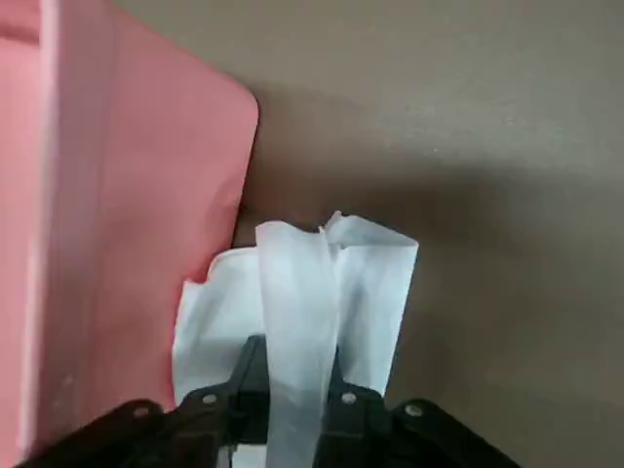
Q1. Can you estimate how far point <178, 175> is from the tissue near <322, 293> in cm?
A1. Somewhere around 6.8cm.

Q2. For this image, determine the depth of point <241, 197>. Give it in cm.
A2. It's about 17.7cm away.

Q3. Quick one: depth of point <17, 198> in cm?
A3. Depth: 21.9cm.

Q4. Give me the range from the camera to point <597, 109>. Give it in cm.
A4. The depth is 12.9cm.

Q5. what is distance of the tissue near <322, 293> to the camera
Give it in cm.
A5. Around 14.8cm.

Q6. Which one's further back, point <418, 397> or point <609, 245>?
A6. Looks like point <418, 397>.

